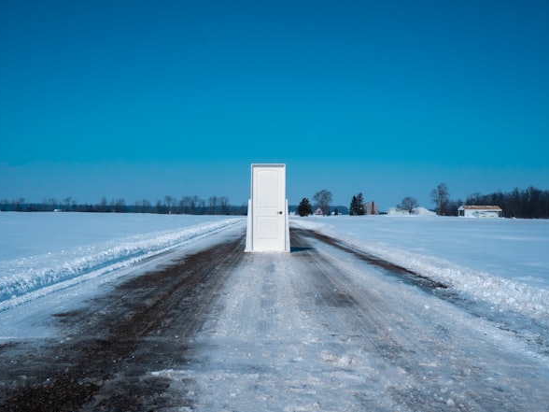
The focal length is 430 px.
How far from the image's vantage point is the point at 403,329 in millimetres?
5380

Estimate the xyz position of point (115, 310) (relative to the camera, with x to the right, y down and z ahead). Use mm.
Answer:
(-2317, 1527, 6279)

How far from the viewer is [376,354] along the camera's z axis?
431 cm

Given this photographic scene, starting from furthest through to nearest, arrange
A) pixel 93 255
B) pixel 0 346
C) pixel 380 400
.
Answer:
1. pixel 93 255
2. pixel 0 346
3. pixel 380 400

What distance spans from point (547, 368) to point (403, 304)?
3.01 meters

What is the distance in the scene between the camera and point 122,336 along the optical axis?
16.1 feet

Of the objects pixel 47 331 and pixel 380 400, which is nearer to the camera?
pixel 380 400

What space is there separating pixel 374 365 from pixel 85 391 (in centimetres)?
247

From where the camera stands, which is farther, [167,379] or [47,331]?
[47,331]

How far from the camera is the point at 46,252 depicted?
14712 millimetres

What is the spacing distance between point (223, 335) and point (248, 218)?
1092 cm

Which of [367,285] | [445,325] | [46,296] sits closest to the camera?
[445,325]

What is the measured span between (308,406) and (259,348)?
145 cm

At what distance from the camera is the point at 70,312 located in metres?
6.14

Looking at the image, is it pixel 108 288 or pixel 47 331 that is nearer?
pixel 47 331

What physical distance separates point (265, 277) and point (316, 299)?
2.57 meters

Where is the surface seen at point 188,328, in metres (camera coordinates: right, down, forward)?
(-1.06, 1.51, 5.31)

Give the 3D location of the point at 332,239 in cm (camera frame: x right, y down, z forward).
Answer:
(335, 195, 2493)

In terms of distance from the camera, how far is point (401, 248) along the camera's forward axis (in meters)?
18.2

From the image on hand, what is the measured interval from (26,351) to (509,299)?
7184mm

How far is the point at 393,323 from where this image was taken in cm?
566

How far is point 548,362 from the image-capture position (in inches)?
166

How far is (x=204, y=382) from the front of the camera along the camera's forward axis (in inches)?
139
